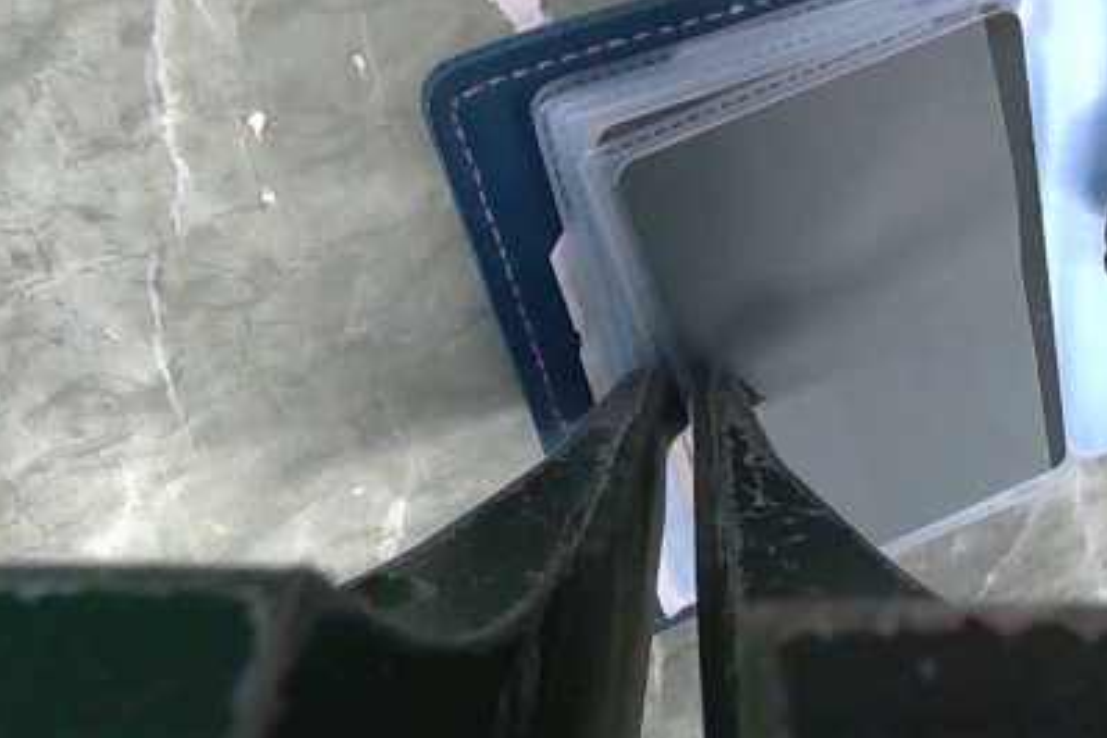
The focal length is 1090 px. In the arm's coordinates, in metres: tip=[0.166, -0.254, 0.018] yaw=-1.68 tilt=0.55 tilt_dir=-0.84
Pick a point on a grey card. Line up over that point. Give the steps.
Grey card: at (842, 242)
Where the gripper would land: (694, 354)
Offset right in the picture ≈ 0.017 m
Offset up in the picture ≈ 0.022 m
Picture right, in the arm's axes = (cos(yaw), sin(yaw)) = (cos(-1.68), sin(-1.68)) = (-0.109, -0.994)
Picture up, in the arm's axes = (-sin(yaw), cos(yaw)) = (0.994, -0.109)
Move = offset right · picture right + offset up · picture up = 0.017 · (-0.109, -0.994) + 0.022 · (0.994, -0.109) = (0.020, -0.019) m
Target = tip + move = (0.166, -0.254) + (0.020, -0.019) = (0.186, -0.273) m
Length of the move = √(0.020² + (-0.019)²) = 0.028 m
Already lined up (within 0.02 m)? 0.028 ≥ 0.02, so no
